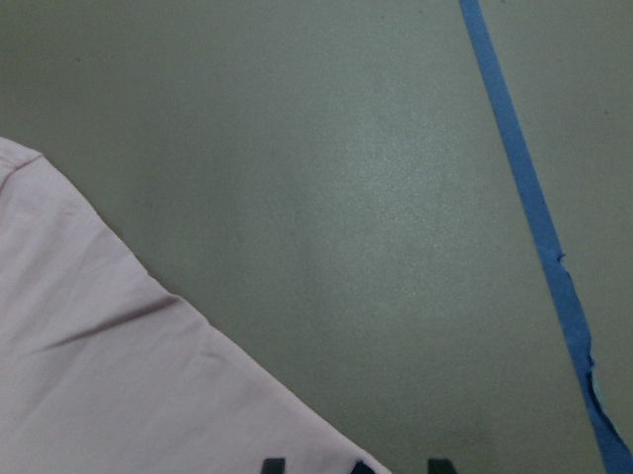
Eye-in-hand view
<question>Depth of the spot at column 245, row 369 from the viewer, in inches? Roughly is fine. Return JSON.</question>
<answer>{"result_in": 7}</answer>
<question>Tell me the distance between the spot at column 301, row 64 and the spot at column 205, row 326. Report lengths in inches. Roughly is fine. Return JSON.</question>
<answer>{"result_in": 6}</answer>
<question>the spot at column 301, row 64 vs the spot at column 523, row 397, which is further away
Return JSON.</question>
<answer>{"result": "spot at column 301, row 64"}</answer>
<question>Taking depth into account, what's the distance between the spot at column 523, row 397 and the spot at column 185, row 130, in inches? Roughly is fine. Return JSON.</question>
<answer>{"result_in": 7}</answer>
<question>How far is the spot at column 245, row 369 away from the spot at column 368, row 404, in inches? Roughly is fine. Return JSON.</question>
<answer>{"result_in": 2}</answer>
